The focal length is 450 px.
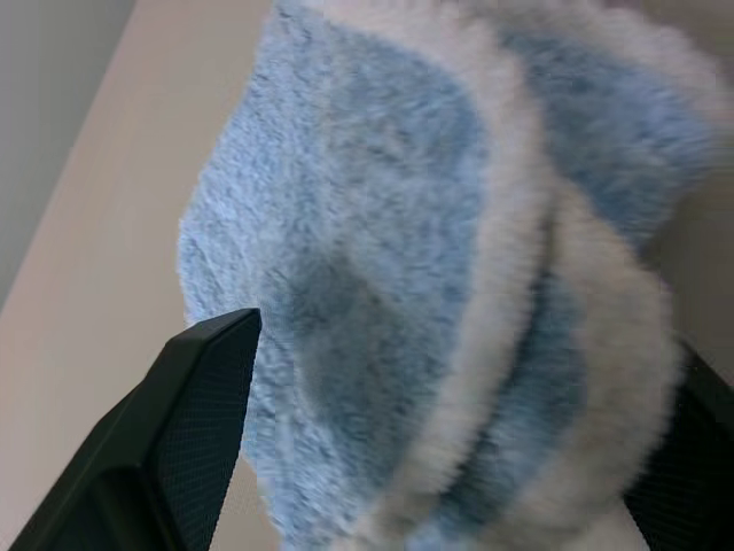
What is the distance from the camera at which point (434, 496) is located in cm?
7.2

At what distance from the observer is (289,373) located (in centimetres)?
10.0

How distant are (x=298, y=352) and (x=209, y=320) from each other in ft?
0.08

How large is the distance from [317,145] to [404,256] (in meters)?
0.04

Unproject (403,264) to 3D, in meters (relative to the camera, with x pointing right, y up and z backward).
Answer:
(0.008, 0.002, -0.085)

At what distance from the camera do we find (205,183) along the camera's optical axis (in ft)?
0.43

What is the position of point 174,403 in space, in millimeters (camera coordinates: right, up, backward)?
(-26, -18, -64)

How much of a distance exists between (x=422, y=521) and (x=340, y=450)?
0.02 metres

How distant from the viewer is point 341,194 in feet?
0.32

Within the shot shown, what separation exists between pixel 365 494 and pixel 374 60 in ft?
0.27

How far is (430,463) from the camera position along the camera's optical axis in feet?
0.24

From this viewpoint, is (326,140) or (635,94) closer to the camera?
(635,94)

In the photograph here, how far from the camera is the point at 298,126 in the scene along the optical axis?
0.343ft

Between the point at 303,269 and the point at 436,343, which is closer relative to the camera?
the point at 436,343

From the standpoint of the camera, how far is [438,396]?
7.6cm

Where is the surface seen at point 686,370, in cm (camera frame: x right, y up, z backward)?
(4.8, -1.4, -6.6)

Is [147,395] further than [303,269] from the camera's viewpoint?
No

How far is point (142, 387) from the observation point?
6.7 cm

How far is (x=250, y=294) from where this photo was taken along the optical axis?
0.12 m

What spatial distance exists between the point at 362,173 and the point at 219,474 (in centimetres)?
6.2

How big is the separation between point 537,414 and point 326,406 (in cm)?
4.2
